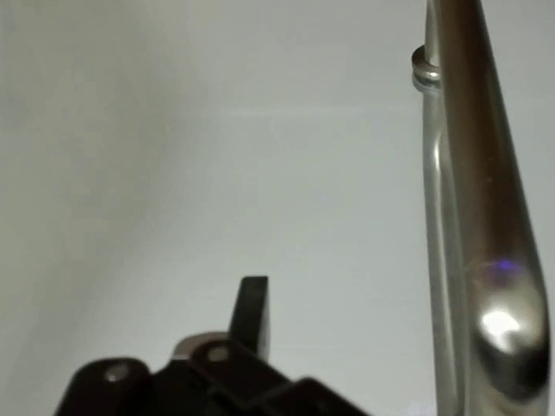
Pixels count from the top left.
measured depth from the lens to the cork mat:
Cork mat not found.
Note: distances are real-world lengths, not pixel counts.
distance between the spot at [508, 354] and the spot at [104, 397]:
83 millimetres.
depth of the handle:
145 millimetres.
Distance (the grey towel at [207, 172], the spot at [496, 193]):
No grey towel visible.
